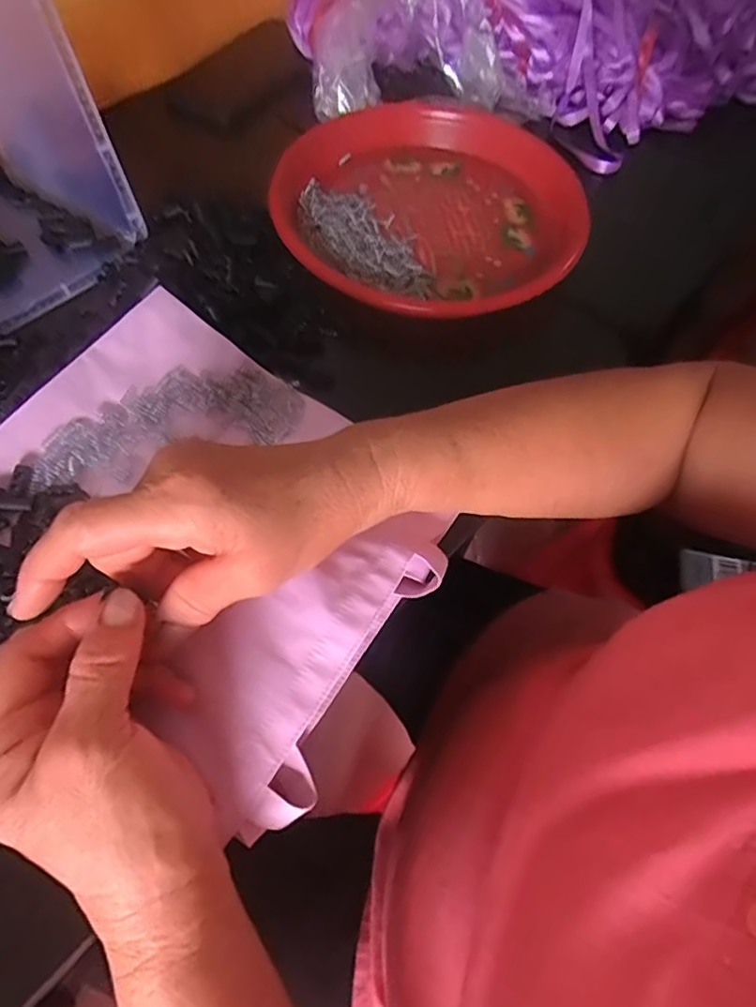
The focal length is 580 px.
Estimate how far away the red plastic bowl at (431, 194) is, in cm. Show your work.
Endpoints: (268, 211), (588, 211)
Physical size ≈ 25.3 cm
Size in pixels = 588 − 268 = 320 px
Depth = focal length × physical size ÷ size in pixels = 580 × 25.3 ÷ 320 = 45.9 cm
